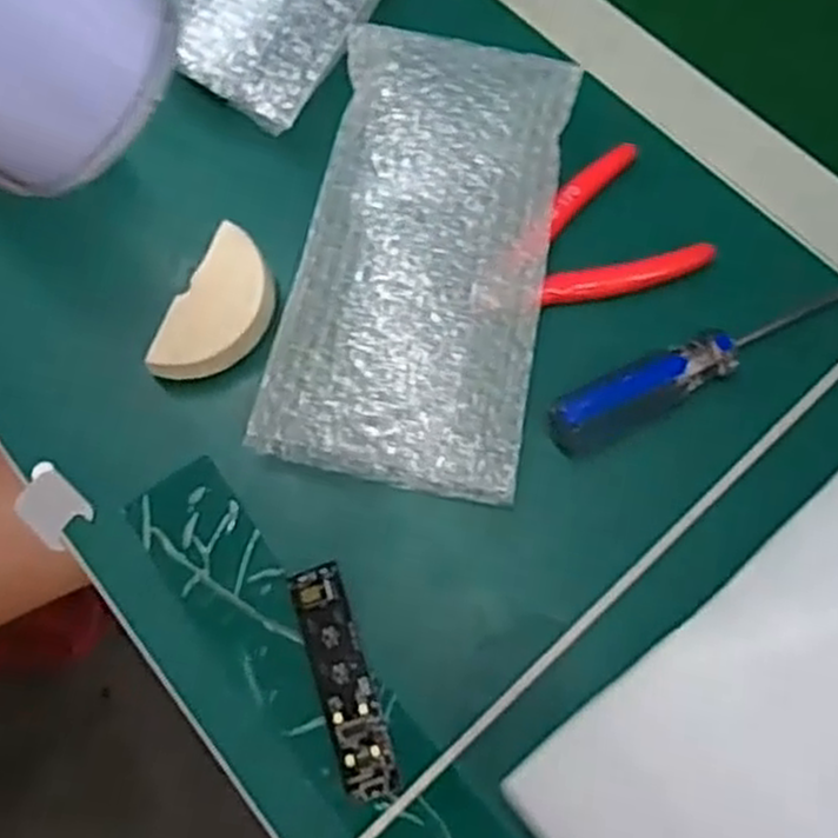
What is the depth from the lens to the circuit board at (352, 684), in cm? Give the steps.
Opposite edges: (310, 567), (380, 805)
Actual size parallel to the image plane ≈ 9.9 cm
Size in pixels = sqrt((380 - 310)^2 + (805 - 567)^2) = 248 px
Focal length ≈ 920 px
Distance from the camera = focal length * actual size / size in pixels = 920 * 9.9 / 248 = 36.7 cm
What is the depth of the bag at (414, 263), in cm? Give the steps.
Opposite edges: (460, 41), (376, 483)
Actual size parallel to the image plane ≈ 20.4 cm
Size in pixels = sqrt((460 - 376)^2 + (483 - 41)^2) = 450 px
Distance from the camera = focal length * actual size / size in pixels = 920 * 20.4 / 450 = 41.7 cm
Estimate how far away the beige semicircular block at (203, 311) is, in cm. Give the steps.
Opposite edges: (250, 235), (159, 379)
Actual size parallel to the image plane ≈ 7.9 cm
Size in pixels = sqrt((250 - 159)^2 + (379 - 235)^2) = 170 px
Distance from the camera = focal length * actual size / size in pixels = 920 * 7.9 / 170 = 42.8 cm
